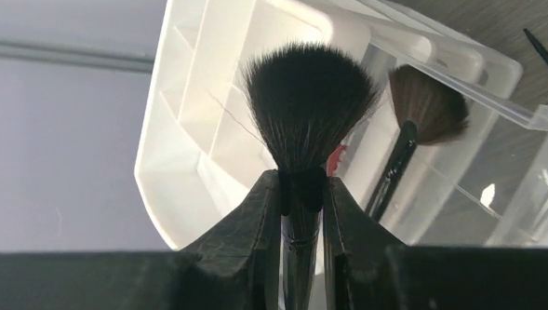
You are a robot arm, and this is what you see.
### what is distance of the spot at pixel (313, 180) to the camera
A: 0.126 m
B: 0.068 m
C: 0.234 m
D: 0.434 m
A: 0.126 m

### what is distance of the spot at pixel (252, 192) to the camera
A: 0.183 m
B: 0.122 m
B: 0.122 m

### what is distance of the spot at pixel (115, 178) to the camera
A: 0.409 m
B: 1.404 m
C: 0.220 m
D: 0.758 m
D: 0.758 m

### what is distance of the spot at pixel (533, 62) to the camera
A: 0.152 m
B: 0.070 m
C: 0.715 m
D: 0.330 m
D: 0.330 m

